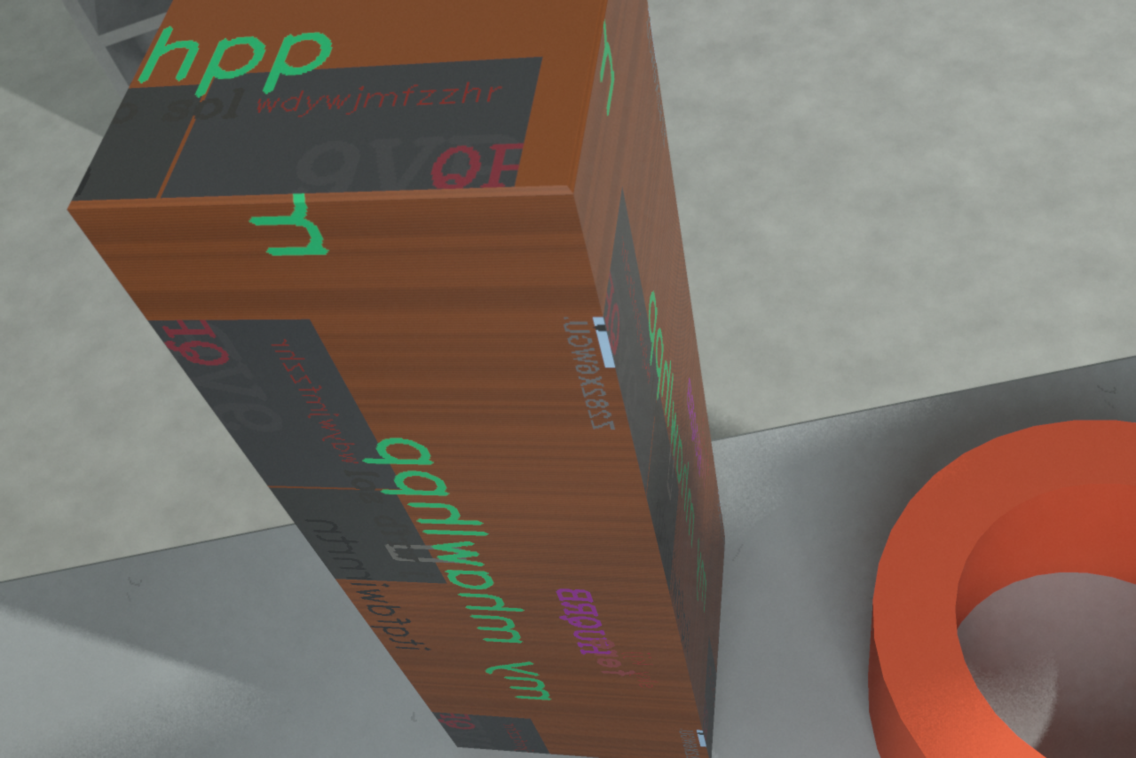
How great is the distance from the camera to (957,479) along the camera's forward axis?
11.87 inches

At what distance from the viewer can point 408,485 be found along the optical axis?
21.3 cm

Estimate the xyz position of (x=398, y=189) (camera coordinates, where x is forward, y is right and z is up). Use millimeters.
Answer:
(152, -22, 24)

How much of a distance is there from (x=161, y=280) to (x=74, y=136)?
1.83 metres

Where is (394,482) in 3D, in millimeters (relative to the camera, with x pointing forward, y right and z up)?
(213, -31, -18)

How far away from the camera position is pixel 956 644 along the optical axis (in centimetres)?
27.7

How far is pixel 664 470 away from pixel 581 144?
9.0 cm

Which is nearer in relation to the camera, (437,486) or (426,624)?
(437,486)

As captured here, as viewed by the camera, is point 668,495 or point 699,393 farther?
point 699,393

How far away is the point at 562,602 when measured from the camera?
24.5cm

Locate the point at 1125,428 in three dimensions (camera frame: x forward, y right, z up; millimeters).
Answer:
(302, 141, -12)

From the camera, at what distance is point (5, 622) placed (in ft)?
1.26

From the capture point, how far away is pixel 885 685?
0.28 m

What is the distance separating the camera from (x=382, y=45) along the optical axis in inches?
6.70

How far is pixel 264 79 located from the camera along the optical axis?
17.0 centimetres

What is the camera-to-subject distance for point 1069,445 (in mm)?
302

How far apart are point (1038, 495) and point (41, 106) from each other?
6.288 ft

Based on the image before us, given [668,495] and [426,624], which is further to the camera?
[426,624]

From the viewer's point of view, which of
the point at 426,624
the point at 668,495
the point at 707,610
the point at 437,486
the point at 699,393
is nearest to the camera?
the point at 437,486

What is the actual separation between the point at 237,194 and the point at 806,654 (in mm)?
230

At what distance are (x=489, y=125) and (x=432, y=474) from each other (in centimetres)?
7.4

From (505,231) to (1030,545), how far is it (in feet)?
0.72

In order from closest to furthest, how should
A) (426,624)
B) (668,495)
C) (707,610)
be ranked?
1. (668,495)
2. (426,624)
3. (707,610)
